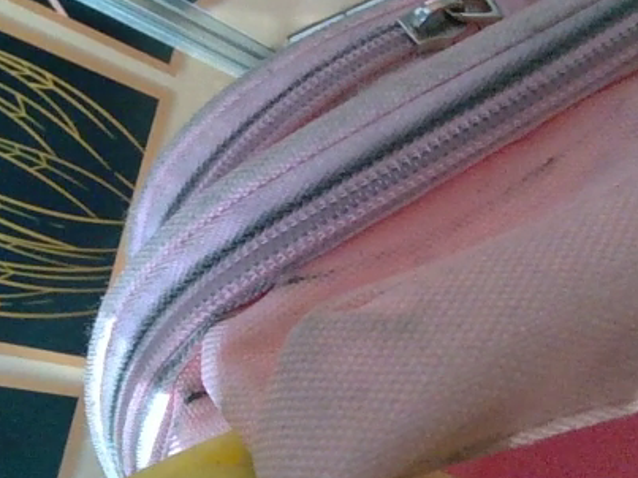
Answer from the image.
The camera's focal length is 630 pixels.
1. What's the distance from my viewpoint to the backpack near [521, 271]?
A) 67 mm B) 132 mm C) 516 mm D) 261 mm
A) 67 mm
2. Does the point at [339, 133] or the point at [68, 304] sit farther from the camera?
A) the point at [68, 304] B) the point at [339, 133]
A) the point at [68, 304]
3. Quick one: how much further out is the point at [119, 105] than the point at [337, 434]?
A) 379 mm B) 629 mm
B) 629 mm
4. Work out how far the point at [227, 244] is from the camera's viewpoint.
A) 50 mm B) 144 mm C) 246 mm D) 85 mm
D) 85 mm
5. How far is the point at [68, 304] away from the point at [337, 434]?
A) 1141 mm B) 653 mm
B) 653 mm
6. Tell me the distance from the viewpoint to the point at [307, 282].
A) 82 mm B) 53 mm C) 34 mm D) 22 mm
A) 82 mm
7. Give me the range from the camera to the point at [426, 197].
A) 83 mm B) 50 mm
A) 83 mm
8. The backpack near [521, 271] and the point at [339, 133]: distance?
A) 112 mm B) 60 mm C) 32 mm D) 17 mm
C) 32 mm
